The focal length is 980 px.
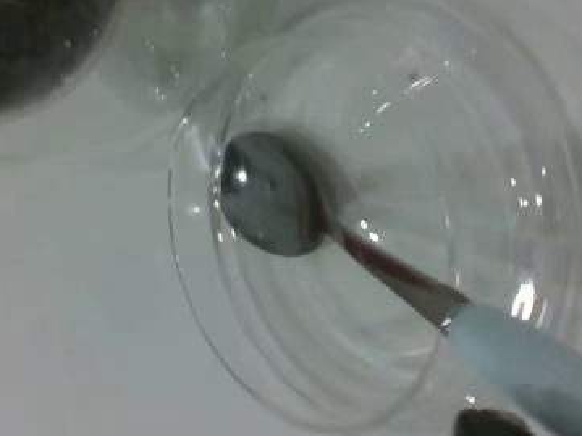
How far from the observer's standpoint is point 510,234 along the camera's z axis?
0.585 ft

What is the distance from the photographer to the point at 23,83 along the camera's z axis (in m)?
0.180

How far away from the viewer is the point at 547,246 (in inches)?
6.83

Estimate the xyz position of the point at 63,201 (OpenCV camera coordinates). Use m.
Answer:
(-0.067, -0.005, 0.287)

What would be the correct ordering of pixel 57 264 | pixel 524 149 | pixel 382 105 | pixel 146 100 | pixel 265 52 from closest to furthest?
pixel 524 149 → pixel 382 105 → pixel 265 52 → pixel 146 100 → pixel 57 264

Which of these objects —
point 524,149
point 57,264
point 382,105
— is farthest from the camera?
point 57,264

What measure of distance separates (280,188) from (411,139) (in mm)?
35

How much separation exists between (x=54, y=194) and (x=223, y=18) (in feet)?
0.320

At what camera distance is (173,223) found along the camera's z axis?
0.250 metres

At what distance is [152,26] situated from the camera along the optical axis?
21.7 cm

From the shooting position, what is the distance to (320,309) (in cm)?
21.6

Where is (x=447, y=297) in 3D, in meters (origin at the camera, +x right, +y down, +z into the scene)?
(0.029, 0.015, 0.186)

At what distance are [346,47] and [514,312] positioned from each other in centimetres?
6.1

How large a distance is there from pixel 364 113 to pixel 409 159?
0.014 m

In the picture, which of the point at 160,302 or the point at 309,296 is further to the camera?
the point at 160,302

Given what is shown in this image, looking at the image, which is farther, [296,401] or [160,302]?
[160,302]

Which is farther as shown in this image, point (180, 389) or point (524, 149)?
point (180, 389)

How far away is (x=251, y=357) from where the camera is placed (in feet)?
0.773

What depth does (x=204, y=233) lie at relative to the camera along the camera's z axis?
0.242 metres

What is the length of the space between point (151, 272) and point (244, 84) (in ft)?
0.215

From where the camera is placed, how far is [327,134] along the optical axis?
0.676 feet

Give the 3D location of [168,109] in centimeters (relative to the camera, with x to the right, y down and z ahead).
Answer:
(-3.0, -2.7, 24.4)

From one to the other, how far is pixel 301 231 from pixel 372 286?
0.019m
